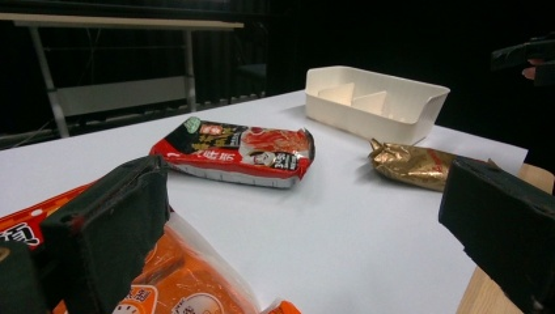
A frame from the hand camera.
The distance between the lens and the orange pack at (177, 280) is 199 mm.
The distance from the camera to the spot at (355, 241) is 272 mm.
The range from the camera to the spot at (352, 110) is 490 mm.
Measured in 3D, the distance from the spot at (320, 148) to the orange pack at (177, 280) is 310 mm.
